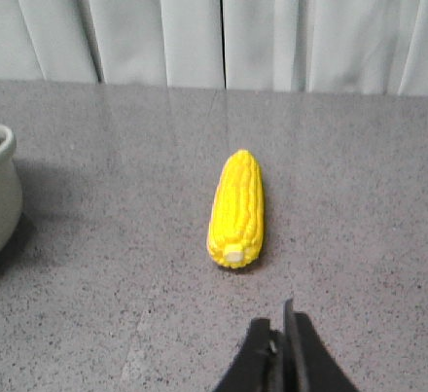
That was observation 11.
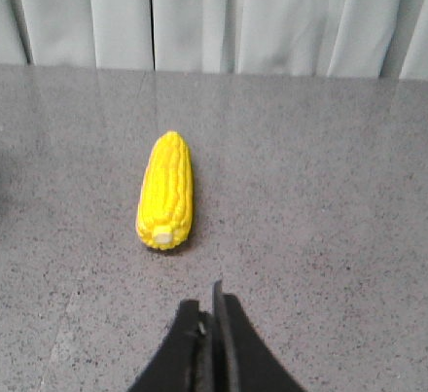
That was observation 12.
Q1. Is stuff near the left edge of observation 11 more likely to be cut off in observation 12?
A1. yes

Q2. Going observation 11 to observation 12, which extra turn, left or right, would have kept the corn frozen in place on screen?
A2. left

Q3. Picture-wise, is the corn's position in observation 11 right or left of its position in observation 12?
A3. right

